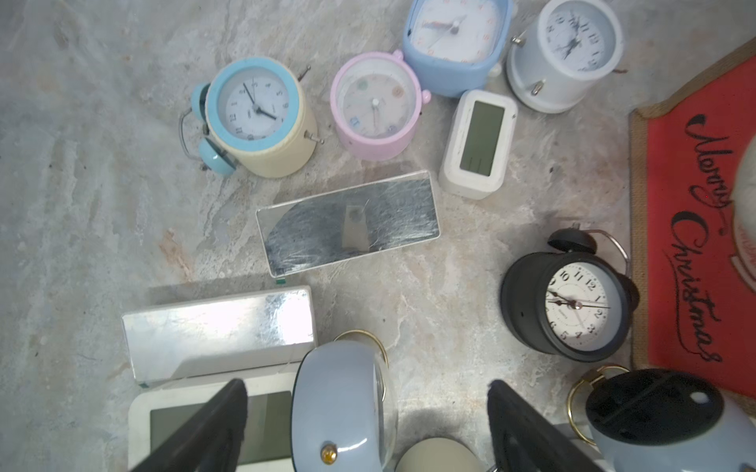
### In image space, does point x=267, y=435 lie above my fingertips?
No

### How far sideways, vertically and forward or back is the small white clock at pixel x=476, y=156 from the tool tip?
Right 9.4 cm, then up 4.3 cm, then forward 18.4 cm

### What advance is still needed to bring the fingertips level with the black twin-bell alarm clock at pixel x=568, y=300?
About 11.0 cm

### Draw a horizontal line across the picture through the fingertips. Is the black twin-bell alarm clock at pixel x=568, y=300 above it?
Yes

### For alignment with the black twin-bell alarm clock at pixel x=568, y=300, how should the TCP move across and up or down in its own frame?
Right 16.1 cm, then down 5.2 cm

